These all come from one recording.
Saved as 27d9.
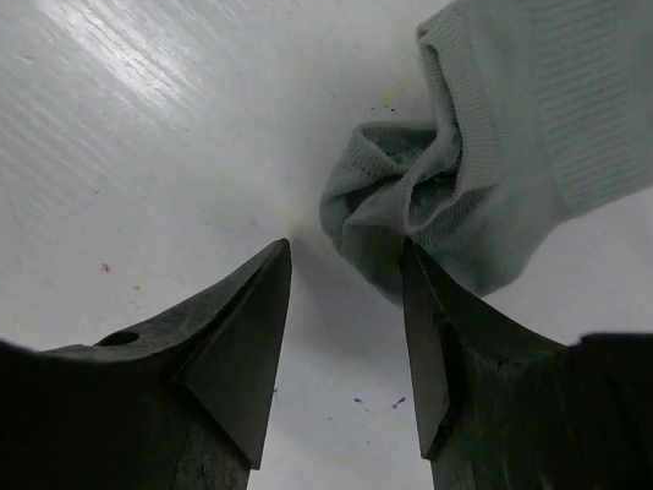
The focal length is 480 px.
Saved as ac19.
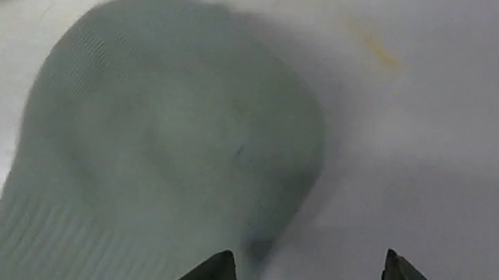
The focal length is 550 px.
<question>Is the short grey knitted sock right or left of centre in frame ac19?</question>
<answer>Left</answer>
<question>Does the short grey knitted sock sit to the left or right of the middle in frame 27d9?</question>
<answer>Right</answer>
